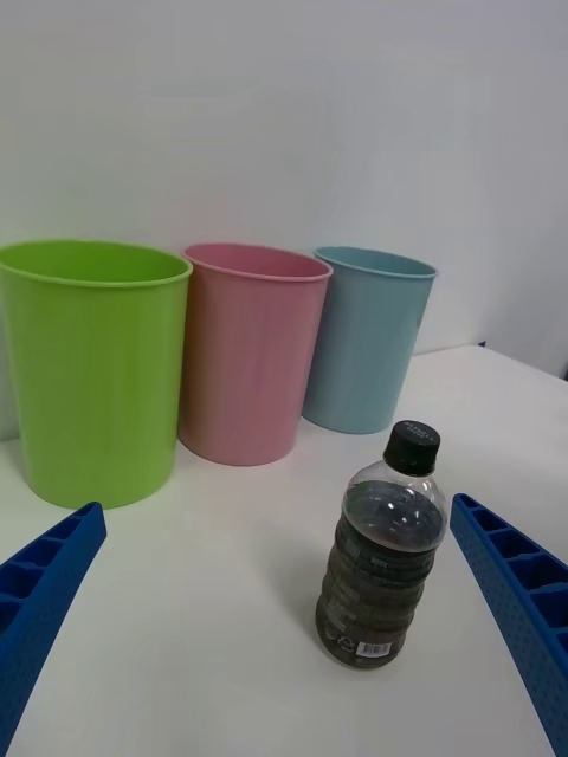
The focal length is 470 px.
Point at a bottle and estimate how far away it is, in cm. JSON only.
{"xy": [389, 529], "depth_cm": 28.4}
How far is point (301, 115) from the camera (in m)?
0.56
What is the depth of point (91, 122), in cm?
44.0
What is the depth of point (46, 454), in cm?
41.9
